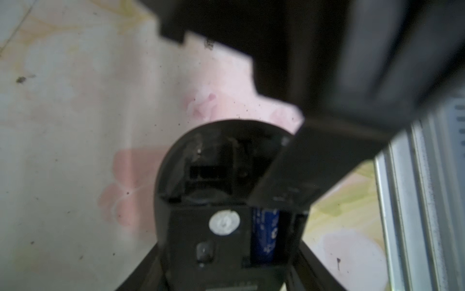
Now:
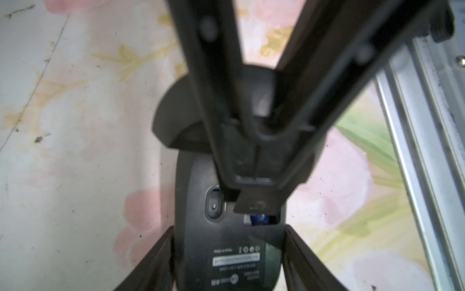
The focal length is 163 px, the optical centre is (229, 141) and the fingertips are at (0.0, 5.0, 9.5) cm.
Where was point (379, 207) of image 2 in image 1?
[351, 192]
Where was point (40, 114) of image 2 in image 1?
[24, 53]
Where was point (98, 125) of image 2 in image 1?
[90, 75]
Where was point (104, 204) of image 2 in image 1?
[91, 158]
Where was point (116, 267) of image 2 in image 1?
[99, 221]
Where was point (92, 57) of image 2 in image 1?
[90, 3]
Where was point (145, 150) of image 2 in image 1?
[140, 110]
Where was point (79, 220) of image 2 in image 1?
[61, 170]
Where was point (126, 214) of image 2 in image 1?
[114, 170]
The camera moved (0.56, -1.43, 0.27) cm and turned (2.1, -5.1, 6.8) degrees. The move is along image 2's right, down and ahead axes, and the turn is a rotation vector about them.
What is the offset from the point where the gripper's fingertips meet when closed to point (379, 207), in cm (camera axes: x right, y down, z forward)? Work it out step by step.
In image 1: (351, 192)
Lens distortion: small
Corrected for the turn = (351, 192) rotated by (-2.1, 5.1, -6.8) degrees = (383, 186)
Parallax in y = 186 - 207 = -21 px
Pixels from centre = 186 - 141 = 45 px
Depth = (focal length * move down - pixels from centre * move ahead) / parallax = (163 * (-1.43) - 45 * 0.27) / (-21) = (-233.09 - 12.15) / (-21) = -245.24 / (-21) = 11.7 cm
Right of the camera ≈ 10.7 cm
Down from the camera ≈ 4.4 cm
Offset = (right, down, depth) - fingertips = (10.7, 4.4, 11.7) - (0.0, 5.0, 9.5) = (10.7, -0.6, 2.2) cm
Between the fingers? no
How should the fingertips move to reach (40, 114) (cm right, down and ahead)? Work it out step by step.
In image 1: (24, 53)
Lens distortion: small, but non-square pixels can throw off triangulation
Estimated depth ≈ 10.4 cm
Right of the camera = (x - centre x) * depth / focal length = (40 - 229) * 10.4 / 163 = -12.1 cm
Down from the camera = (y - centre y) * depth / focal length = (114 - 141) * 10.4 / 163 = -1.7 cm
Offset = (right, down, depth) - fingertips = (-12.1, -1.7, 10.4) - (0.0, 5.0, 9.5) = (-12.1, -6.7, 0.9) cm
Between the fingers? no
